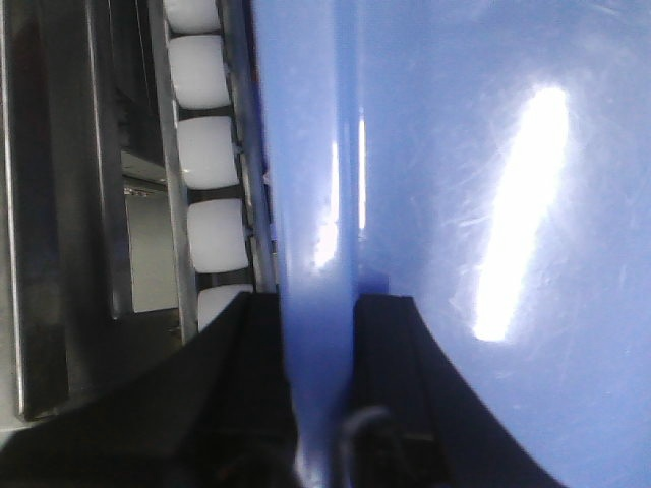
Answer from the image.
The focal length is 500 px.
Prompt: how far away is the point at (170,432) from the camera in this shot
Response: approximately 2.4 in

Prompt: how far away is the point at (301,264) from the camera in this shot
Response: approximately 3.5 in

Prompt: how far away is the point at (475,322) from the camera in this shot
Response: approximately 5.6 in

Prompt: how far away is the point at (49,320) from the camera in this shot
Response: approximately 8.3 in

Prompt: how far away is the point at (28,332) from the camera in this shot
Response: approximately 7.9 in

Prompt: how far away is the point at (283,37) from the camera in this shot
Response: approximately 3.3 in

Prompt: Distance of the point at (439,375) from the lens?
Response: approximately 3.3 in

